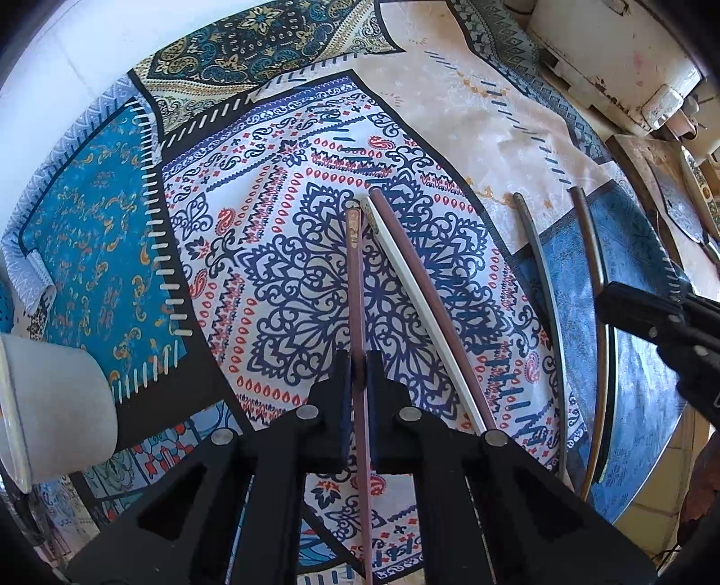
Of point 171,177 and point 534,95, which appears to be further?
point 534,95

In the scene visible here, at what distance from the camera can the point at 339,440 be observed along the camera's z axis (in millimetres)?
71

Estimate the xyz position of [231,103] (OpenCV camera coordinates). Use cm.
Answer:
(-10.7, -15.5, 17.2)

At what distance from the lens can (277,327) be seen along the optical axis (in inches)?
5.28

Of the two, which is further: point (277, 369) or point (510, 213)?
point (510, 213)

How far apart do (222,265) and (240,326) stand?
0.04 metres

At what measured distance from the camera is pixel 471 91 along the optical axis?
0.590 ft

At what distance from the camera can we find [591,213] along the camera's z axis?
15.9 cm

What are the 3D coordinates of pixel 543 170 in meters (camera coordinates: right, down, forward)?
(0.143, -0.093, 0.166)

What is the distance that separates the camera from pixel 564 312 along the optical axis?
142 millimetres

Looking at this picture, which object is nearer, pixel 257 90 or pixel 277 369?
pixel 277 369

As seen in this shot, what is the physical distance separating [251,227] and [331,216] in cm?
4.6

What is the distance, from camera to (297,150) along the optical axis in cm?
15.6

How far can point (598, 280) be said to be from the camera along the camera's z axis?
14.7cm

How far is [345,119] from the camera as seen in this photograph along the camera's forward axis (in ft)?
0.54

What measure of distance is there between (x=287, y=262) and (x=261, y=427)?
87 mm
